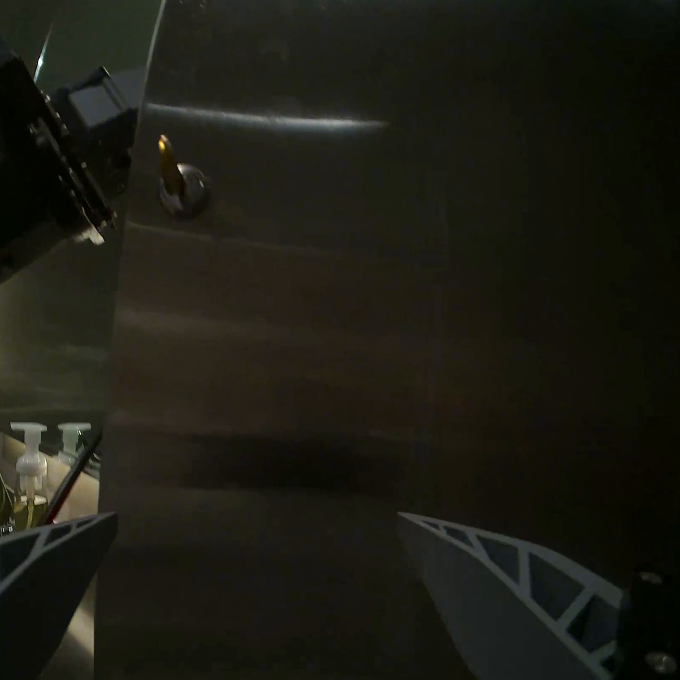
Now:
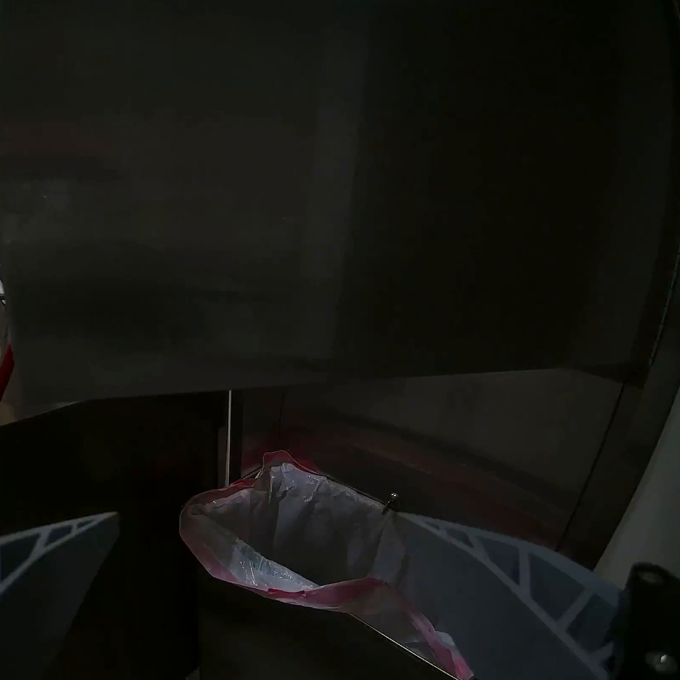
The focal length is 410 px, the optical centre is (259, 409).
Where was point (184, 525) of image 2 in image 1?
out of view
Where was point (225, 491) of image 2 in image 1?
out of view
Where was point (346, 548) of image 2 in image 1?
out of view
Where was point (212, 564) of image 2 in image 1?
out of view
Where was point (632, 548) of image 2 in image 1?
out of view
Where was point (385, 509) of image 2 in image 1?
out of view
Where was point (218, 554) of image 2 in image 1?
out of view
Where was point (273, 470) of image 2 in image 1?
out of view
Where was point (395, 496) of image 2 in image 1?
out of view
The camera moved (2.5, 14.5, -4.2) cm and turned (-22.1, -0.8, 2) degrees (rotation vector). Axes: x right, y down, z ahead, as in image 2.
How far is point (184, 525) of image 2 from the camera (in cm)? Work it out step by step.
Same point in image 1: out of view, so can't triangulate
Estimated depth ≈ 48.7 cm
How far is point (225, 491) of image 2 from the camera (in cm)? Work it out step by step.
Same point in image 1: out of view, so can't triangulate
Estimated depth ≈ 54.4 cm
